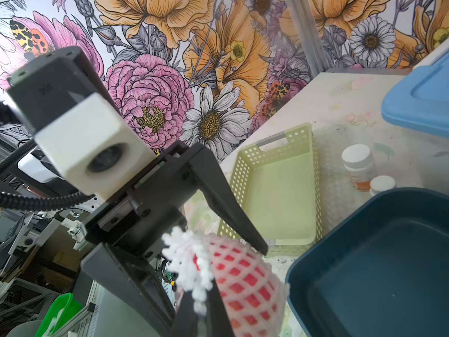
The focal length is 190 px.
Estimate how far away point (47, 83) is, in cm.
8.3
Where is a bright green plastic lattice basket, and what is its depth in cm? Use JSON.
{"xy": [274, 177], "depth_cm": 53.1}
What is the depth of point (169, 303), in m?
0.137
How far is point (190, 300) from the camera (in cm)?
7.0
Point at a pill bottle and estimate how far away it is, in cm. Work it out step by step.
Location: (357, 156)
Edge pixels: (353, 145), (368, 190)
Size in pixels = √((368 - 353)² + (190 - 145)²) = 47 px
Physical size ≈ 8.8 cm
Distance from the camera = focal length × physical size / size in pixels = 190 × 8.8 / 47 = 35.6 cm
